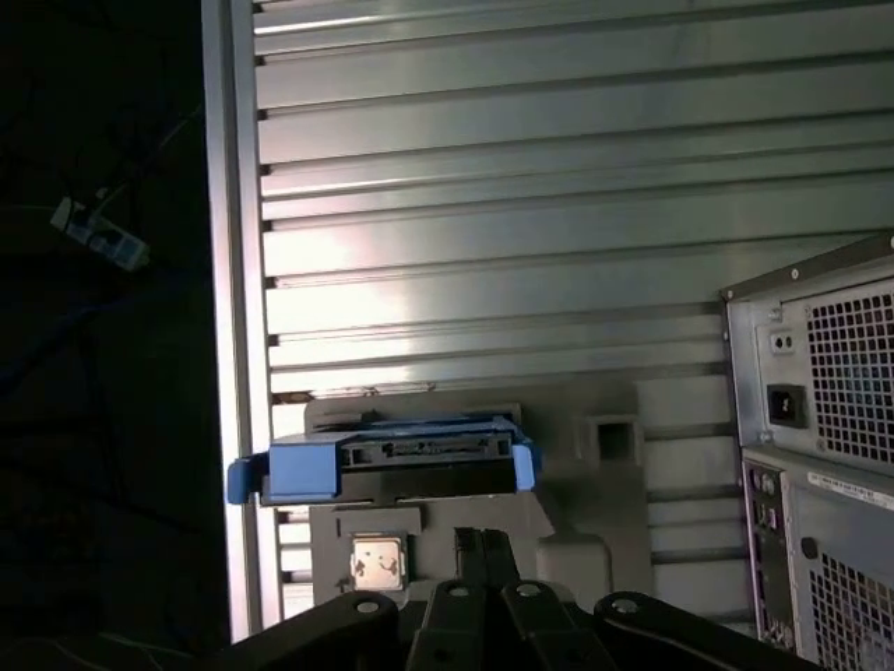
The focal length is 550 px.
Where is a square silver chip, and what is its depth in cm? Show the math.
Location: (377, 555)
Endpoints: (351, 563), (405, 563)
Size in the image = 405 − 351 = 54 px
Physical size ≈ 3.4 cm
Depth = focal length × physical size ÷ size in the image = 550 × 3.4 ÷ 54 = 34.6 cm
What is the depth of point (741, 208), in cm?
36.6
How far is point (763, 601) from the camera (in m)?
0.331
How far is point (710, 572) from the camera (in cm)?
35.2
